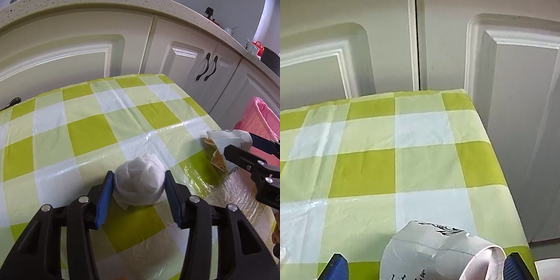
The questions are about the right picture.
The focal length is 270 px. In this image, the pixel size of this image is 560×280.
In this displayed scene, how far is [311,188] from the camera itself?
0.708 feet

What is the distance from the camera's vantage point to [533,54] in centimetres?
33.6

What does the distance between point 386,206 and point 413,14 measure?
22.8 centimetres

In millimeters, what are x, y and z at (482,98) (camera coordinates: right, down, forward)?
(89, -62, 379)

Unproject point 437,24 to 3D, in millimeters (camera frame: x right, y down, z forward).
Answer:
(21, -142, 307)

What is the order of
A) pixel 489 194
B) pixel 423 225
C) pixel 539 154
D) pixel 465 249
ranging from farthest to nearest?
pixel 539 154 → pixel 489 194 → pixel 423 225 → pixel 465 249

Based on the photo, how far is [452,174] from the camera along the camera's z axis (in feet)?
0.724

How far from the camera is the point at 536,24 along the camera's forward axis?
0.310m

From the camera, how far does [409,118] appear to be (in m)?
0.289

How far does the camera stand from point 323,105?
328mm

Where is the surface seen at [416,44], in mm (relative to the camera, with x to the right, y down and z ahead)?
(-5, -122, 324)

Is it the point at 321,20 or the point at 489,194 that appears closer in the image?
the point at 489,194

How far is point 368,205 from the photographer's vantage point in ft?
0.653

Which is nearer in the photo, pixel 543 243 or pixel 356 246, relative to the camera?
pixel 356 246

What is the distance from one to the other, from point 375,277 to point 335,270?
6.3 cm

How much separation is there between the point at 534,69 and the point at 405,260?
329mm

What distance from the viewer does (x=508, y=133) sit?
42.2 cm

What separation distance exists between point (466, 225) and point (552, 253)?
0.678 m

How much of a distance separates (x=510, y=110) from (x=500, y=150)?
3.20 inches

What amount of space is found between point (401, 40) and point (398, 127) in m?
0.119

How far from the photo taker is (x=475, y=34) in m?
0.319

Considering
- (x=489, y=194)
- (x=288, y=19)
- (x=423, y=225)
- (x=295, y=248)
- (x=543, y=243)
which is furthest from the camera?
(x=543, y=243)
